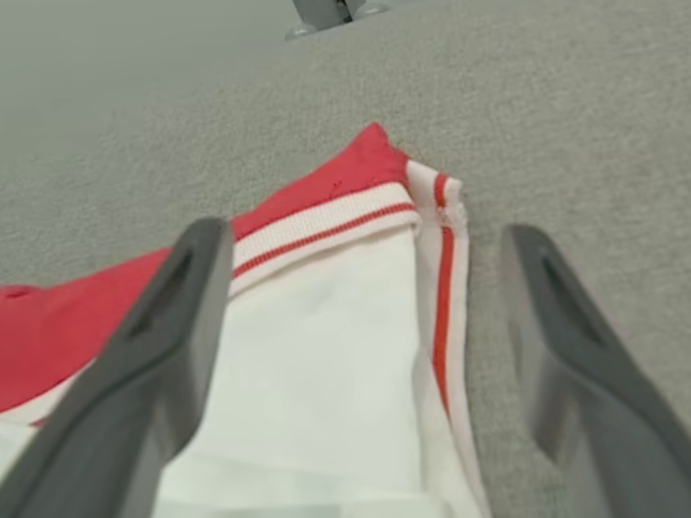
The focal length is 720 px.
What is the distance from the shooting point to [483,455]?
0.511ft

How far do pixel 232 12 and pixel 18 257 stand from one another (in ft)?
1.399

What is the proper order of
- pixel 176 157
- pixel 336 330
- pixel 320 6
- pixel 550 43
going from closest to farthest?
pixel 336 330
pixel 550 43
pixel 176 157
pixel 320 6

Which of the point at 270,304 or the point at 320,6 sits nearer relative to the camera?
the point at 270,304

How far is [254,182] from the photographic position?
0.259 meters

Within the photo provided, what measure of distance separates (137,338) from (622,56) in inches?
8.30

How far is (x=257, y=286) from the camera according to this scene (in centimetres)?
18.1

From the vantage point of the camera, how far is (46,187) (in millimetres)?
315

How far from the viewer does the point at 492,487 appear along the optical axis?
15.0 cm

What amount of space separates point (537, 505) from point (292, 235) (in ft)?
0.281

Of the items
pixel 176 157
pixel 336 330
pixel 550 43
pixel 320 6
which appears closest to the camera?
pixel 336 330

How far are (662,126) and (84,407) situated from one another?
7.32 inches

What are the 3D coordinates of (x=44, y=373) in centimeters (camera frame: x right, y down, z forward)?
(-8.2, 3.1, 20.0)

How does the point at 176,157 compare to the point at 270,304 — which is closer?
the point at 270,304

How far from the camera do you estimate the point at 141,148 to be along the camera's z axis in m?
0.312

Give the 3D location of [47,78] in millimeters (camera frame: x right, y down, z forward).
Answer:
(-294, -179, 704)

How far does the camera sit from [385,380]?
15.7 cm

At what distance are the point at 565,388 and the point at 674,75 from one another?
0.179 m

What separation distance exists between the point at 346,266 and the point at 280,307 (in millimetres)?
19

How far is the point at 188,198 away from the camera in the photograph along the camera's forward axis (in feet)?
0.876

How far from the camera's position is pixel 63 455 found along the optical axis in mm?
72

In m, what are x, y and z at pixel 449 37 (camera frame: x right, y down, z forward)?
(0.044, -0.094, 0.296)

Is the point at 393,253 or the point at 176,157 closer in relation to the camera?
the point at 393,253
